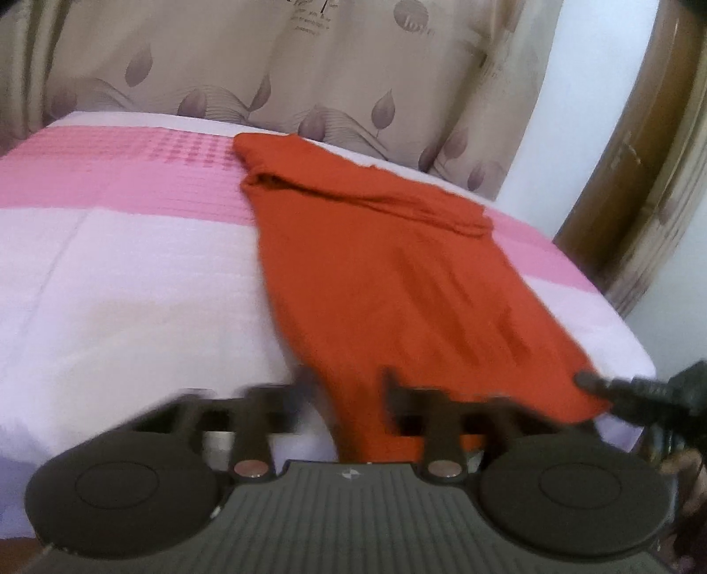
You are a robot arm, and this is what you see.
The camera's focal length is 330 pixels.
In camera coordinates, point 169,437 has a depth of 63 mm.
Point 70,287 sits 165 mm from the camera.
The depth of point 94,299 is 168 mm.
The camera depth at point 376,546 is 40 mm.
Measured from the camera, point 307,333 is 204 mm away.
The distance between the lens and point 218,115 is 529 mm.
Measured from the camera, point 253,88 is 506 mm away.
